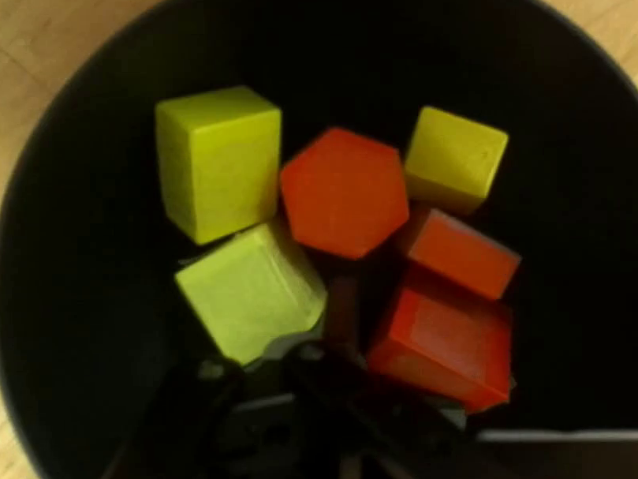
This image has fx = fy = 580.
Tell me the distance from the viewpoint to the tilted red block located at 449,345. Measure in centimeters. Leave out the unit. 16.4
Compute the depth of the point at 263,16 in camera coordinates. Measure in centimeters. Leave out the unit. 14.8
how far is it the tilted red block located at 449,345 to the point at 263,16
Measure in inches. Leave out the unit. 4.0
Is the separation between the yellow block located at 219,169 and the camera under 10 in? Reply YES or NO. YES
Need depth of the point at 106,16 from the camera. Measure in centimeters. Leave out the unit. 18.9
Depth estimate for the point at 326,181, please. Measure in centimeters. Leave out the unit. 16.6
